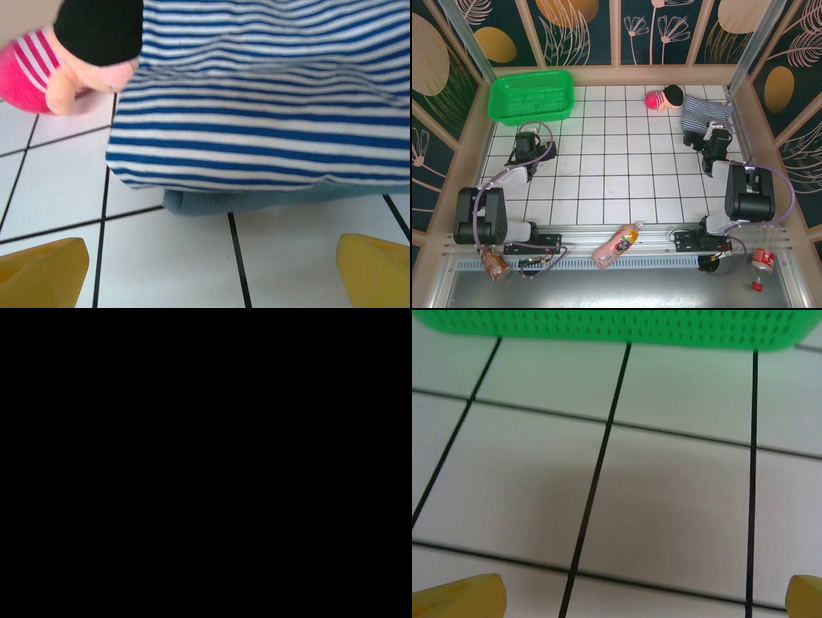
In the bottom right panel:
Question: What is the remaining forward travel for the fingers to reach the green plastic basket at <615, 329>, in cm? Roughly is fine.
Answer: Approx. 16 centimetres.

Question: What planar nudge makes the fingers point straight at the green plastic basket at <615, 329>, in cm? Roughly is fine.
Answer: 2 centimetres left and 8 centimetres up, roughly.

